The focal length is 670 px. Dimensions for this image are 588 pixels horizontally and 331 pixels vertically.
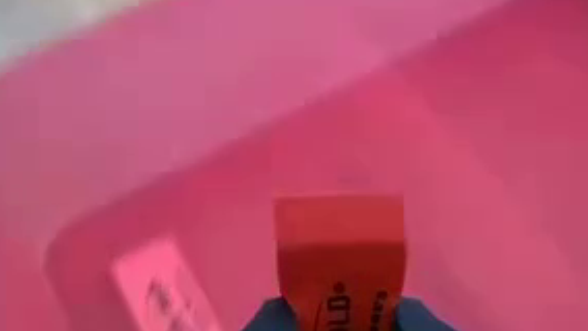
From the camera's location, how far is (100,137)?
8.46 inches

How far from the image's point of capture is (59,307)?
215 mm

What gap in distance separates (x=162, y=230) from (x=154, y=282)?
0.024m

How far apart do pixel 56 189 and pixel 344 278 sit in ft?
0.505

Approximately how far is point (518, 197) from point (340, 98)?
0.072 metres

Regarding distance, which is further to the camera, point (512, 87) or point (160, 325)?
point (512, 87)

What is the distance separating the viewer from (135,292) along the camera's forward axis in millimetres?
207

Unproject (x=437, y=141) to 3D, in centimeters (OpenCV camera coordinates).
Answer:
(5.0, -0.8, 23.8)

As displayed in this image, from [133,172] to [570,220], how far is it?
148mm

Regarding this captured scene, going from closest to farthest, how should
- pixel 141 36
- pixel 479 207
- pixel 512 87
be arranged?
1. pixel 141 36
2. pixel 479 207
3. pixel 512 87

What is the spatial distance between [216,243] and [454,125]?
93mm

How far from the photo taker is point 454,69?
25.4 centimetres

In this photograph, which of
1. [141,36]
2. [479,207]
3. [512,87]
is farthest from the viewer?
[512,87]

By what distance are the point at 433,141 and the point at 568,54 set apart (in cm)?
6.4

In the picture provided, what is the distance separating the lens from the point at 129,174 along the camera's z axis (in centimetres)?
23.4

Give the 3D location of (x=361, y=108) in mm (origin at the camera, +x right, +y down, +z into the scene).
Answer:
(24, -20, 247)

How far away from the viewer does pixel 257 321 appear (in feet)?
0.309

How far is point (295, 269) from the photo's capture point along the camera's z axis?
0.098m

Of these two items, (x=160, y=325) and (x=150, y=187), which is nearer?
(x=160, y=325)

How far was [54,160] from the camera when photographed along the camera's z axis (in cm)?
21.2

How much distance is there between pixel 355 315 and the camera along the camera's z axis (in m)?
0.099

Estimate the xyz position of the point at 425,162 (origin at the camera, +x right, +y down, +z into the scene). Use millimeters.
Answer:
(45, -1, 234)
